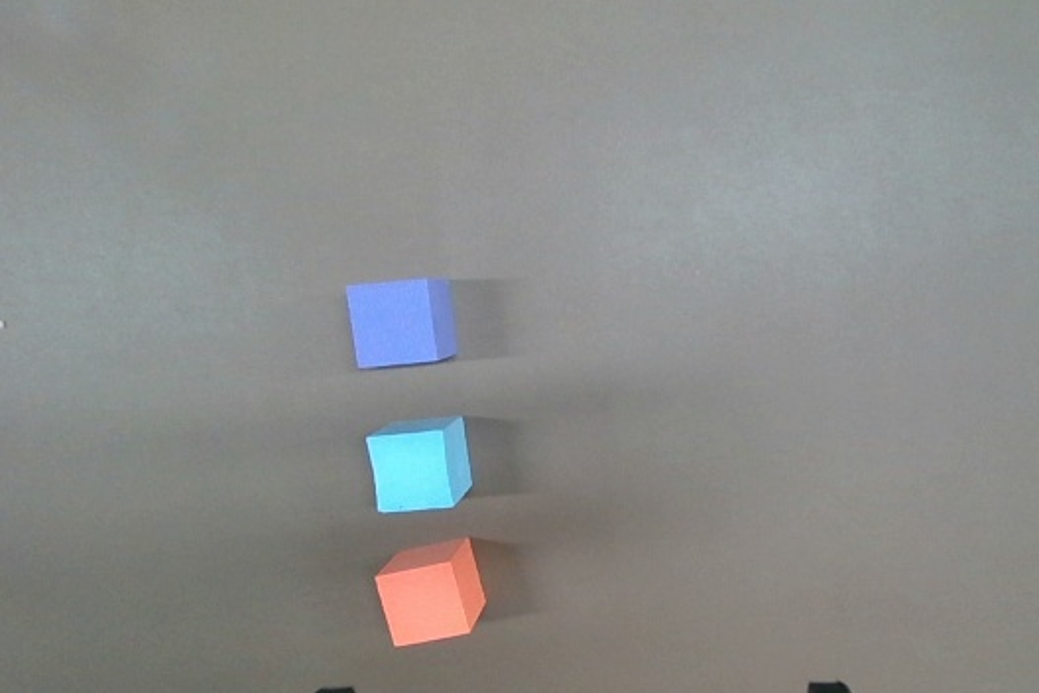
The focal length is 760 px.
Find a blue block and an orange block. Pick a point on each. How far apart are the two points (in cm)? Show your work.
Blue block: pixel (400, 317), depth ≈ 54.8 cm
Orange block: pixel (429, 589), depth ≈ 58.6 cm
Offset in the image plane ≈ 20.4 cm
Depth offset = 58.6 − 54.8 = 3.8 cm
Straight-line distance = √(offset in the image plane² + depth offset²) = √(20.4² + 3.8²) = 20.8 cm
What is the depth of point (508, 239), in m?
0.60
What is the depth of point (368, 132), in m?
0.58
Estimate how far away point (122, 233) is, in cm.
60.1
